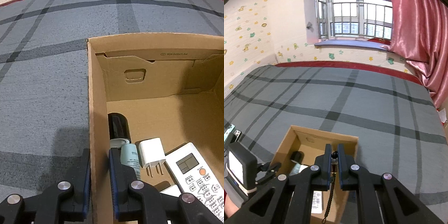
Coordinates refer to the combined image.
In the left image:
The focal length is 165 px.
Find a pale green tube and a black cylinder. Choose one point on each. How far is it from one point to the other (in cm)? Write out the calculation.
Pale green tube: pixel (130, 158), depth ≈ 18.5 cm
Black cylinder: pixel (118, 125), depth ≈ 20.2 cm
Gap in the image plane ≈ 3.9 cm
Depth gap = 20.2 - 18.5 = 1.7 cm
Total distance = sqrt(gap in the image plane^2 + depth gap^2) = sqrt(3.9^2 + 1.7^2) = 4.3 cm
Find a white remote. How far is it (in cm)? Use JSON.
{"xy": [203, 180], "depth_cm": 15.5}
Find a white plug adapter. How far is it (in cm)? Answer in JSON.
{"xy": [151, 154], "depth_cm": 18.3}
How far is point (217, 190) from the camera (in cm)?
14.3
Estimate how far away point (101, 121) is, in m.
0.14
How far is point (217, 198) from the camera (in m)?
0.14
